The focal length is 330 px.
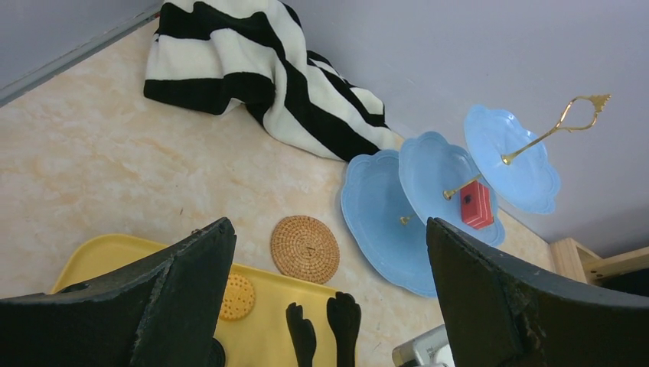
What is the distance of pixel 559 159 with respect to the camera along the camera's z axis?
65.9 centimetres

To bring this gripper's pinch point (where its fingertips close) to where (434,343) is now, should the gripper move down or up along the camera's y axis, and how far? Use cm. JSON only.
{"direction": "down", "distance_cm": 7.8}

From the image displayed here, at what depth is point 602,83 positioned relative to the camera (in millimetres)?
545

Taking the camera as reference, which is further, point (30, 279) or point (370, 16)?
point (370, 16)

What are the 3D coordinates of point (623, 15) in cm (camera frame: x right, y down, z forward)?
(42.7, -24.5, 47.7)

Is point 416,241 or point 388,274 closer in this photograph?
point 388,274

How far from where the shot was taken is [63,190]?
33.3cm

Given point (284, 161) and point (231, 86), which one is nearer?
point (231, 86)

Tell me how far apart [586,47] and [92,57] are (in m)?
0.721

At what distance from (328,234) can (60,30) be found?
43.0 centimetres

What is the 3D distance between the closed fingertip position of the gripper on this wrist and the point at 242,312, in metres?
0.247

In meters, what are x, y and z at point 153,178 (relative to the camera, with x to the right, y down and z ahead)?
(-0.207, -0.006, 0.386)

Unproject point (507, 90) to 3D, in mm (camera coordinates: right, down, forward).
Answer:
(324, -170, 599)

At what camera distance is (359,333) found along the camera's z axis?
16.51 inches

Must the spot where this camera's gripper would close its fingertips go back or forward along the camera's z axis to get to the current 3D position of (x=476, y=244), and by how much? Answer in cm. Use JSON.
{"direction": "back", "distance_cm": 4.1}

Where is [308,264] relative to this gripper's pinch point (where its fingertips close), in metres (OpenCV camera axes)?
(-0.027, 0.085, 0.279)

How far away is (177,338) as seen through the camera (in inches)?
3.69

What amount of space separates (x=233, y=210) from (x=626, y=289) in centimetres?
82.5

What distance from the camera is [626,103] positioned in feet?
1.817

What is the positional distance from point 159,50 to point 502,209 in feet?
2.410

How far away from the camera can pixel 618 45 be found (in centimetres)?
50.3

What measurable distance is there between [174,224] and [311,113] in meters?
0.254

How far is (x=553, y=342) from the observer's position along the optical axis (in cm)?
6.4

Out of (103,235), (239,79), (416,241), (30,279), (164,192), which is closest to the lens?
(30,279)

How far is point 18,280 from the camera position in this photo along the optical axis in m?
0.284

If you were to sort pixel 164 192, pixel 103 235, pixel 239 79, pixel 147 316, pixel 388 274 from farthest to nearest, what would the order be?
pixel 388 274 → pixel 239 79 → pixel 164 192 → pixel 103 235 → pixel 147 316

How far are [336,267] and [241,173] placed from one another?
180 millimetres
